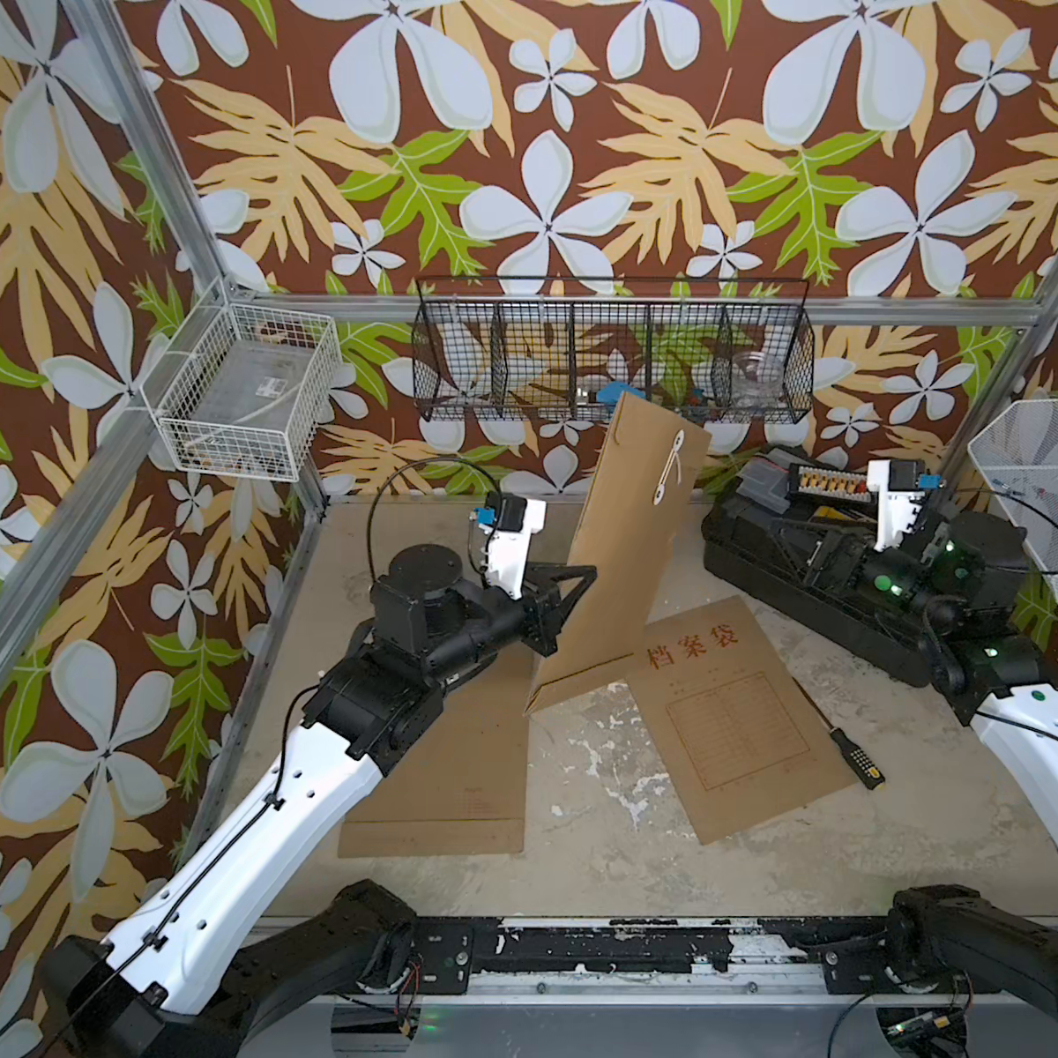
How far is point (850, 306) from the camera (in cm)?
96.4
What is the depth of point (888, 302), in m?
0.959
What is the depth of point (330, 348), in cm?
92.8
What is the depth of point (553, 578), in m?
0.599
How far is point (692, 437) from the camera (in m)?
0.705
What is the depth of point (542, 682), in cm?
65.7
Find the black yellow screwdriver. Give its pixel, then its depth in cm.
(872, 776), 86.9 cm
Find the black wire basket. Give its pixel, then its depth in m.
(576, 348), 0.985 m
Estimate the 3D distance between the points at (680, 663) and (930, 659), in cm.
46.9
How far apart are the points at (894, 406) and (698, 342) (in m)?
0.387
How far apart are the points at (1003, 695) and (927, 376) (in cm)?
72.1
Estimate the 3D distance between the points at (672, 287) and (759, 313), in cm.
13.2
